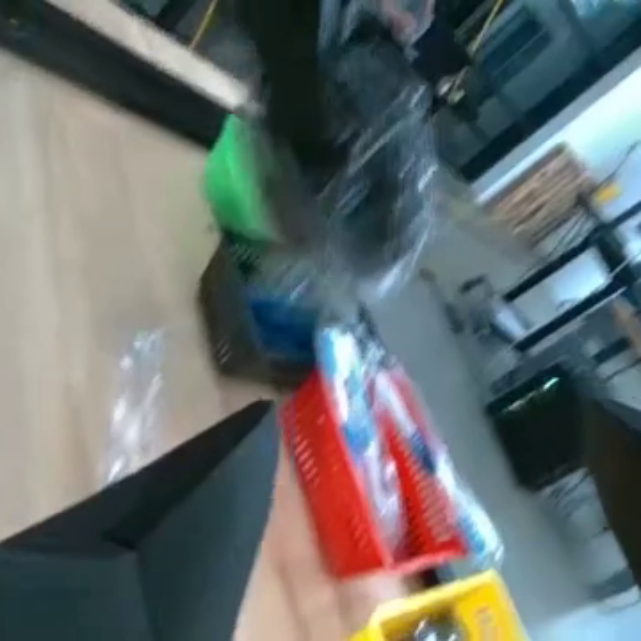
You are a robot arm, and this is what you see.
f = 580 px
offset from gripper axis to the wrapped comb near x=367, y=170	left 0.018 m, up 0.032 m
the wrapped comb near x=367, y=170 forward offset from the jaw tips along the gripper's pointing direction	0.132 m
